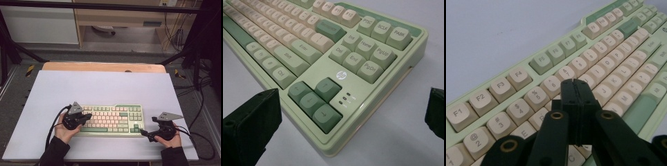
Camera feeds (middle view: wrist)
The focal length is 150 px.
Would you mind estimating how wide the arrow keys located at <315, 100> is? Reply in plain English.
0.016 meters
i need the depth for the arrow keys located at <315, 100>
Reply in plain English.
About 0.127 meters from the camera.
